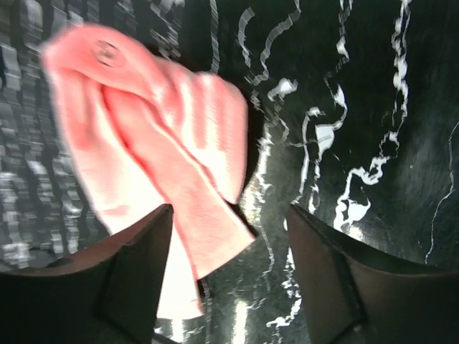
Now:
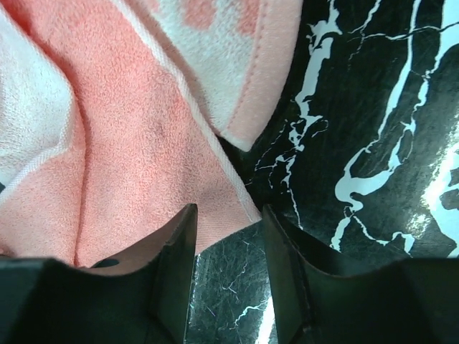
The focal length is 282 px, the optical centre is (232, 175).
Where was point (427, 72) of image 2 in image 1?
[316, 161]
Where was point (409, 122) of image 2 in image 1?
[314, 186]
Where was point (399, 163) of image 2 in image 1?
[314, 208]
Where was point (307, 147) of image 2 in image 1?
[266, 201]
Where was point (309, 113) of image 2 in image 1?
[264, 182]
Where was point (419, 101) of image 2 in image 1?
[316, 175]
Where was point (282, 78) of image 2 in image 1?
[242, 168]
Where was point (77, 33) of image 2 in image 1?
[152, 149]
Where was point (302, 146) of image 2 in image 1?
[263, 200]
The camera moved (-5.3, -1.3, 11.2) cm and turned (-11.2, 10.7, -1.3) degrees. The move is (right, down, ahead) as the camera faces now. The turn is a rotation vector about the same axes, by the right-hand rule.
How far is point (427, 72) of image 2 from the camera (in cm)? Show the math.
In image 1: (316, 161)
Lens distortion: small
Without the rotation = (316, 161) rotated by (11.2, -10.7, 1.3) degrees = (263, 107)
Parallax in x = 263 − 427 = -164 px
Pixels from centre = 263 − 232 = 31 px
Depth = (focal length × move right − pixels from centre × move ahead) / parallax = (282 × (-5.3) − 31 × 11.2) / (-164) = (-1494.6 − 347.2) / (-164) = -1841.8 / (-164) = 11.2 cm
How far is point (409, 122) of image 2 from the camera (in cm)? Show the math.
In image 1: (314, 186)
Lens distortion: small
Without the rotation = (314, 186) rotated by (11.2, -10.7, 1.3) degrees = (260, 132)
Parallax in x = 260 − 409 = -149 px
Pixels from centre = 260 − 232 = 28 px
Depth = (focal length × move right − pixels from centre × move ahead) / parallax = (282 × (-5.3) − 28 × 11.2) / (-149) = (-1494.6 − 313.6) / (-149) = -1808.2 / (-149) = 12.1 cm
